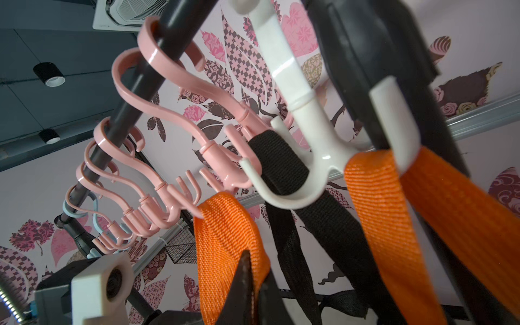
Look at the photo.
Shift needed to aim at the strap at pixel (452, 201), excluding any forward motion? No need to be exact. 8 centimetres to the right / 4 centimetres up
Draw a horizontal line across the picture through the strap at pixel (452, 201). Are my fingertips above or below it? below
